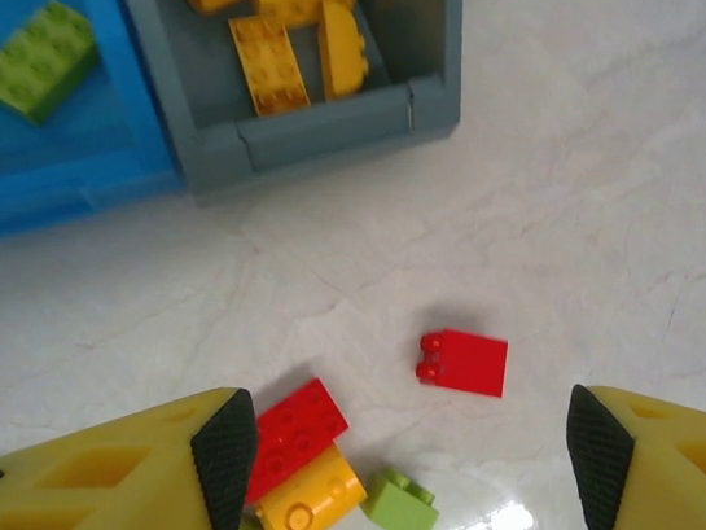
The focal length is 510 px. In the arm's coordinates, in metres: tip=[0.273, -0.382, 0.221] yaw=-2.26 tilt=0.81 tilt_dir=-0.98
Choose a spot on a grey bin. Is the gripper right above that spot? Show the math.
Grey bin: at (337, 136)
Going straight down, the gripper lands at: (306, 395)
Gap right in the picture ≈ 0.005 m
Gap up in the picture ≈ 0.131 m
Picture right, in the arm's axes = (cos(yaw), sin(yaw)) = (cos(-2.26), sin(-2.26)) = (-0.636, -0.772)
Picture up, in the arm's axes = (-sin(yaw), cos(yaw)) = (0.772, -0.636)
Move = gap right * picture right + gap up * picture up = 0.005 * (-0.636, -0.772) + 0.131 * (0.772, -0.636) = (0.098, -0.087) m
Goal = tip + move = (0.273, -0.382) + (0.098, -0.087) = (0.371, -0.469) m
Length of the move = sqrt(0.098^2 + (-0.087)^2) = 0.131 m
Lined up (within 0.02 m)? 0.131 >= 0.02, so no
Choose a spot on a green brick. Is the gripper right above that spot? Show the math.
Green brick: at (399, 506)
Going straight down, the gripper lands at: (306, 395)
Gap right in the picture ≈ 0.046 m
Gap up in the picture ≈ -0.051 m
Picture right, in the arm's axes = (cos(yaw), sin(yaw)) = (cos(-2.26), sin(-2.26)) = (-0.636, -0.772)
Picture up, in the arm's axes = (-sin(yaw), cos(yaw)) = (0.772, -0.636)
Move = gap right * picture right + gap up * picture up = 0.046 * (-0.636, -0.772) + (-0.051) * (0.772, -0.636) = (-0.069, -0.003) m
Goal = tip + move = (0.273, -0.382) + (-0.069, -0.003) = (0.204, -0.385) m
Length of the move = sqrt((-0.069)^2 + (-0.003)^2) = 0.069 m
Lined up (within 0.02 m)? 0.069 >= 0.02, so no
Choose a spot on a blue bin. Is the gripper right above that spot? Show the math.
Blue bin: at (78, 187)
Going straight down, the gripper lands at: (306, 395)
Gap right in the picture ≈ -0.111 m
Gap up in the picture ≈ 0.090 m
Picture right, in the arm's axes = (cos(yaw), sin(yaw)) = (cos(-2.26), sin(-2.26)) = (-0.636, -0.772)
Picture up, in the arm's axes = (-sin(yaw), cos(yaw)) = (0.772, -0.636)
Move = gap right * picture right + gap up * picture up = -0.111 * (-0.636, -0.772) + 0.090 * (0.772, -0.636) = (0.140, 0.028) m
Goal = tip + move = (0.273, -0.382) + (0.140, 0.028) = (0.413, -0.354) m
Length of the move = sqrt(0.140^2 + 0.028^2) = 0.143 m
Lined up (within 0.02 m)? 0.143 >= 0.02, so no
